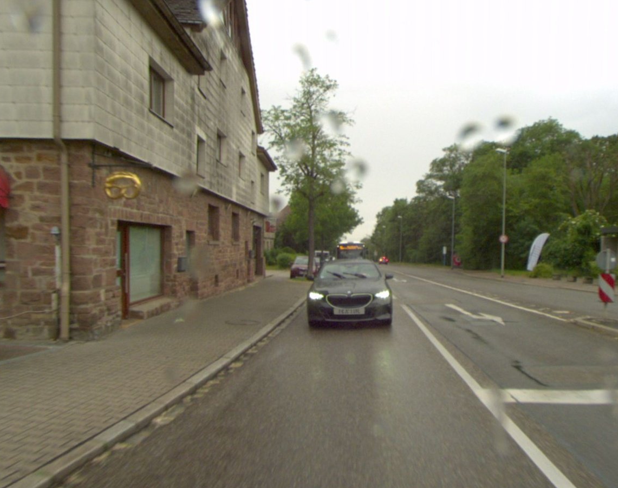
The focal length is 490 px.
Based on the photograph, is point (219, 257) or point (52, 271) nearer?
point (52, 271)

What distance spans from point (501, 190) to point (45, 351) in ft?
155

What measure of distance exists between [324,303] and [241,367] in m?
2.95

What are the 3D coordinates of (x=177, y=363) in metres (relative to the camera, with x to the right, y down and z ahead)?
(-1.93, 1.80, 7.44)

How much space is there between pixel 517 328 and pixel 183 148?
29.9ft

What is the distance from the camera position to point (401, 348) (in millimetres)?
8800

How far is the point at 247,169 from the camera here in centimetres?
2214

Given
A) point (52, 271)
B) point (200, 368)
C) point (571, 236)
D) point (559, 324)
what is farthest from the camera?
point (571, 236)

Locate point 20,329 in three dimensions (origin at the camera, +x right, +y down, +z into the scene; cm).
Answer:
(-454, 137, 815)

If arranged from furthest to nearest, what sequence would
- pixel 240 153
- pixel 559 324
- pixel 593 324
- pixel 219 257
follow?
pixel 240 153, pixel 219 257, pixel 559 324, pixel 593 324

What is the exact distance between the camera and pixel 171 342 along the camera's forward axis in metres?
8.95

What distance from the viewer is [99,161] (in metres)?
8.78

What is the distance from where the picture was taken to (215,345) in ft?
29.2

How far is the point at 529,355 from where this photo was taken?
7.82 metres

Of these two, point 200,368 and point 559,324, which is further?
point 559,324

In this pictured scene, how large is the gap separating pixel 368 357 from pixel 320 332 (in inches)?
109

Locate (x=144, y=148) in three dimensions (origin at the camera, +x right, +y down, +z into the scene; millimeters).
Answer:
(-3202, -1863, 10081)

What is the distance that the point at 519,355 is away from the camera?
7.93 meters

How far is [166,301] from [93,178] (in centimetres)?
485

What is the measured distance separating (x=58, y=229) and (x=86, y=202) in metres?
0.60

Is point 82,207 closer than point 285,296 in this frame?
Yes

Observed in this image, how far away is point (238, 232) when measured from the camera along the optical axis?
22.0m

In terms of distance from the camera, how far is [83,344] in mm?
8093
